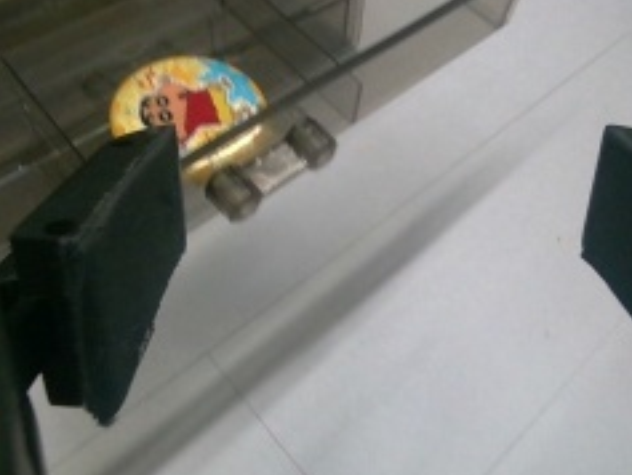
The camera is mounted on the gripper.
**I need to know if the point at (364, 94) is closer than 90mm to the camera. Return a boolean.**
False

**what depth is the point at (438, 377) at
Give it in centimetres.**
Its depth is about 20.1cm.

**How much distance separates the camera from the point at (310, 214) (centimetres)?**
Approximately 23.4cm.

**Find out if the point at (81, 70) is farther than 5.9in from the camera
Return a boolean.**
True

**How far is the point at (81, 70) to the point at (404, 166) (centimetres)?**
Roughly 13.1cm in a straight line.

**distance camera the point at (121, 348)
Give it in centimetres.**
The depth is 8.6cm.

